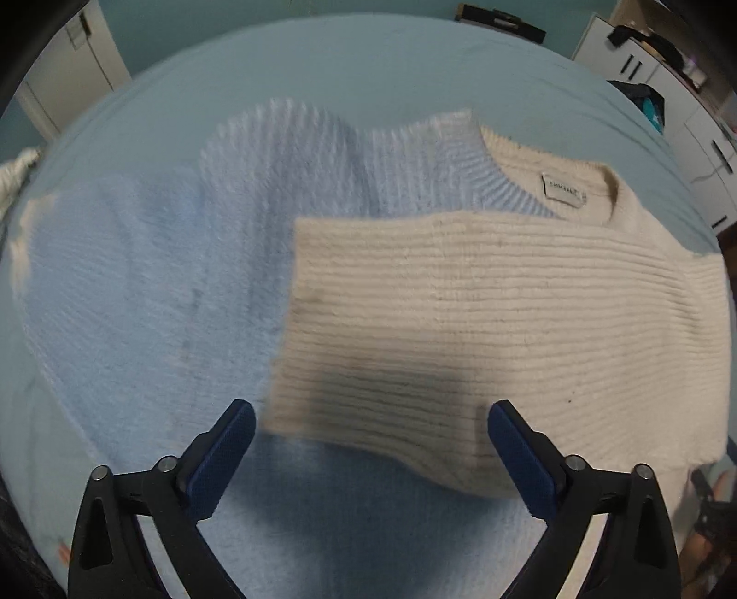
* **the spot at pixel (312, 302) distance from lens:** 15cm
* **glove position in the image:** Not in the image
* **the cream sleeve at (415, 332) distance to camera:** 15cm
